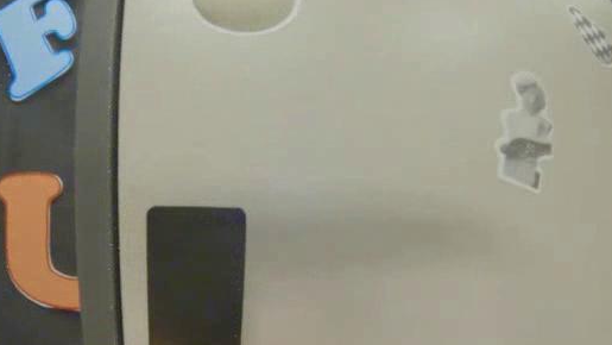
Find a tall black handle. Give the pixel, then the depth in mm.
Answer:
[194,330], 112 mm

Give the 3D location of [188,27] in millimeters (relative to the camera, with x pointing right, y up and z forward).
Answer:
(-45, 74, 155)

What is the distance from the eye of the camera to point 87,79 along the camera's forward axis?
147 millimetres

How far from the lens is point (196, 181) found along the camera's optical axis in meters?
0.147

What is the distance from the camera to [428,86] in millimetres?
165

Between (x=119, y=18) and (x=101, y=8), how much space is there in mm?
11

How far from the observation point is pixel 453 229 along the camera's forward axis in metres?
0.163

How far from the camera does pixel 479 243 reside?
0.541 feet

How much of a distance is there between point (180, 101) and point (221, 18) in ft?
0.160

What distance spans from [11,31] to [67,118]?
0.351 metres

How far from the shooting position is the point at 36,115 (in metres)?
0.676

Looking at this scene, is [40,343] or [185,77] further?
[40,343]

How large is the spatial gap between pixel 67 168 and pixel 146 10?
65.1 cm

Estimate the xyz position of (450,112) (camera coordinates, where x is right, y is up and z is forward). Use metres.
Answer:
(0.066, 0.033, 0.166)

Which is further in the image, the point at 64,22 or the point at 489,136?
the point at 64,22

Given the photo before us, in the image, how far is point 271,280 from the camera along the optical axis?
14.7cm

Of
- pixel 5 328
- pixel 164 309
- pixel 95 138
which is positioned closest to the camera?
pixel 164 309

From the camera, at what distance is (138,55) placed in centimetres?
15.1
